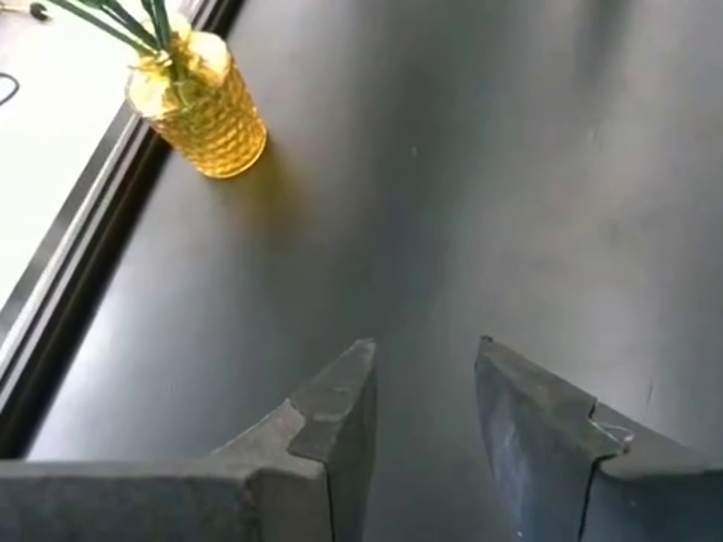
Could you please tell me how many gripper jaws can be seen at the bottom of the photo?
Two jaws
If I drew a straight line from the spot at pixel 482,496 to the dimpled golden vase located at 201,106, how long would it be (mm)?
281
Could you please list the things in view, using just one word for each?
Vase, stems, table, gripper
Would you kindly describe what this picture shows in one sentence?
A textured amber glass vase holding green stems stands near the edge of a dark, smooth surface, with the two grey jaws of a gripper in the foreground.
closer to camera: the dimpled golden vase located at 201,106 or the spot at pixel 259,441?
spot at pixel 259,441
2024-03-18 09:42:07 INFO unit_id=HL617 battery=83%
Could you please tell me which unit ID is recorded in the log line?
HL617
